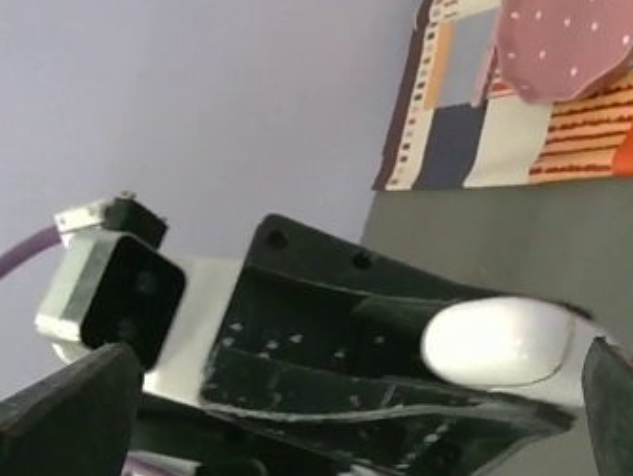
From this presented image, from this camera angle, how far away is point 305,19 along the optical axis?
2.753 ft

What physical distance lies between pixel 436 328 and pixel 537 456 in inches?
14.77

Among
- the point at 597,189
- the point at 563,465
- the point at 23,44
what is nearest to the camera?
the point at 563,465

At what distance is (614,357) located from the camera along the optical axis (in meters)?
0.13

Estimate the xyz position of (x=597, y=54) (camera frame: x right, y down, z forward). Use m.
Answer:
(0.220, -0.144, 0.568)

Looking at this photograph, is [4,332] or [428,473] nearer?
[428,473]

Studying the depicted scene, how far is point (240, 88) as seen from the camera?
2.704 feet

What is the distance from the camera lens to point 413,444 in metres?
0.25

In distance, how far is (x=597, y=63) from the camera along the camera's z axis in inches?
22.28

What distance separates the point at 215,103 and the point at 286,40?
0.11m

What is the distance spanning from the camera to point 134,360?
0.490ft

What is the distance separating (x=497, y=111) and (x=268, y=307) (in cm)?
47.8

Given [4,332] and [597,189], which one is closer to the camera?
[597,189]

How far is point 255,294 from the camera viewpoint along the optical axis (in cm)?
26.8

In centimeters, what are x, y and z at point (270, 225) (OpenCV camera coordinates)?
(-1.6, -0.4, 27.1)

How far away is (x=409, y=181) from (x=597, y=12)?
0.27 m

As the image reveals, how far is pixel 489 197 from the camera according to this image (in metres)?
0.67

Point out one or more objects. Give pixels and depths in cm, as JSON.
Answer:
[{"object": "case", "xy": [504, 341], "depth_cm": 19.1}]
